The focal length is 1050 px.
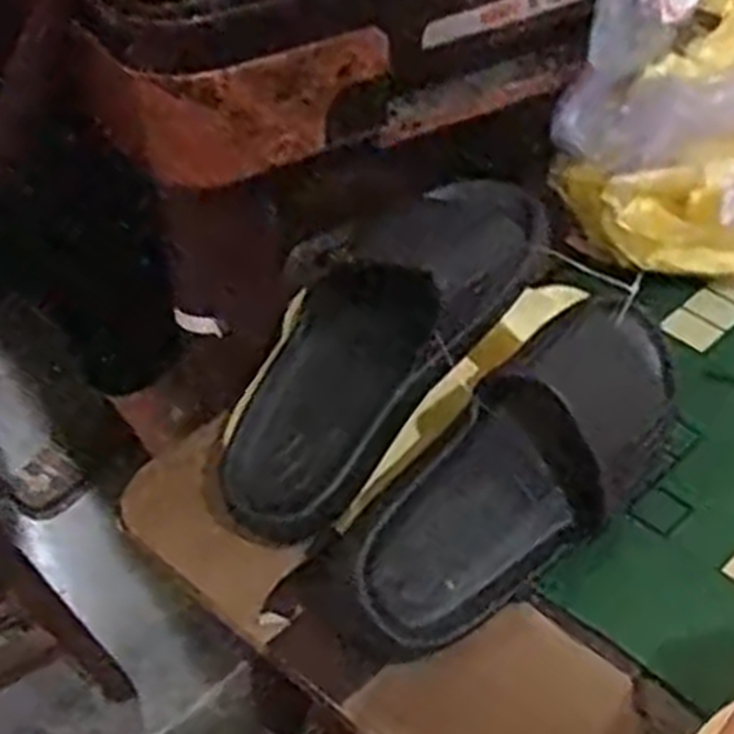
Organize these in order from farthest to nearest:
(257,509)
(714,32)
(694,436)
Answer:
(714,32) > (694,436) > (257,509)

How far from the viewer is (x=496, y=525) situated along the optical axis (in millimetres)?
571

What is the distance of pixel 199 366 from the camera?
1.260 meters

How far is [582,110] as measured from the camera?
727mm

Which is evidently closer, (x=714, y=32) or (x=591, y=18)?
(x=591, y=18)

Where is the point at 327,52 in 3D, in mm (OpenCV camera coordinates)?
(-20, -172, 609)

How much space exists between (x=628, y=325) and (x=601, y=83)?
186 mm

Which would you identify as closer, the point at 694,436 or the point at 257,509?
the point at 257,509

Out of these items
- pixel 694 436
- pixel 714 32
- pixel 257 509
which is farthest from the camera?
pixel 714 32

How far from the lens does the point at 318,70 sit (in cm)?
61.4

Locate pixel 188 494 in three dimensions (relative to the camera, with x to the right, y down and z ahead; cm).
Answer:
(-10.7, 7.9, 64.5)

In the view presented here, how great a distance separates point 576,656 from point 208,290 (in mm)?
840

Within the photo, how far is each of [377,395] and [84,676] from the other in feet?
2.192

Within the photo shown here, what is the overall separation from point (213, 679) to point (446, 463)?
661mm

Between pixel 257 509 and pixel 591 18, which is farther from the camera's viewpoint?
pixel 591 18

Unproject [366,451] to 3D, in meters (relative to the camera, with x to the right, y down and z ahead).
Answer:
(0.000, 0.049, 0.596)

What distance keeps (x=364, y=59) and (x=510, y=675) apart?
0.357 meters

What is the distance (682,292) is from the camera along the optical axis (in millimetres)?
791

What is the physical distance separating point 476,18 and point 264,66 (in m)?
0.152

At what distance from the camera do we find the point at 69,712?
110.6 centimetres

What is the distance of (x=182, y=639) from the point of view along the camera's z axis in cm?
113.2

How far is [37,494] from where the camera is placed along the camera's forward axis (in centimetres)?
134.9

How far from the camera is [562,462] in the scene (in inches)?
22.99
